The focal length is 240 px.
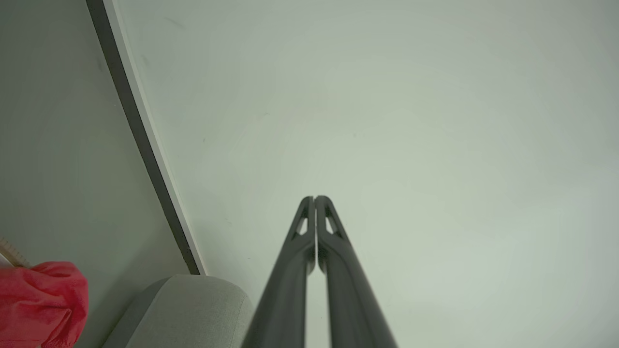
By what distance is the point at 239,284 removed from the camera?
0.985m

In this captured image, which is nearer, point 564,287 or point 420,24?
point 420,24

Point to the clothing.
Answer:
[41,302]

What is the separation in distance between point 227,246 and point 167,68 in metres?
0.602

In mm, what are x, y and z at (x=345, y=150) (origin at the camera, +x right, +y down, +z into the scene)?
(99, -96, 662)

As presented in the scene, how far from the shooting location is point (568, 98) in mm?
567

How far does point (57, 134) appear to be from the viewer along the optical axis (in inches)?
17.56

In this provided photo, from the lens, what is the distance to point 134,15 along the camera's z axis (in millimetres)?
500

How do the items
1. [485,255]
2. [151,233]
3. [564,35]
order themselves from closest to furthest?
1. [564,35]
2. [151,233]
3. [485,255]

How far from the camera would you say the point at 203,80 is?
1.880ft

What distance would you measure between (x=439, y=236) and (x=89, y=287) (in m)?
1.014

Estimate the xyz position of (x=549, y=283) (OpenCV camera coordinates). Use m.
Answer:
(1.014, 0.421, 0.943)

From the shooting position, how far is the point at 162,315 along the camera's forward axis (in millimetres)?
568

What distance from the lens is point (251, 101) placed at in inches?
23.49

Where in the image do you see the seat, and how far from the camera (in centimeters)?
(189, 309), 58.6 centimeters

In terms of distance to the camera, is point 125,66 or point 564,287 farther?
point 564,287

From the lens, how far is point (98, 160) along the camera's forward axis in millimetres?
544

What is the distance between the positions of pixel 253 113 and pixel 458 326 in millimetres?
1336

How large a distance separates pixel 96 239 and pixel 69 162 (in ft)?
0.624
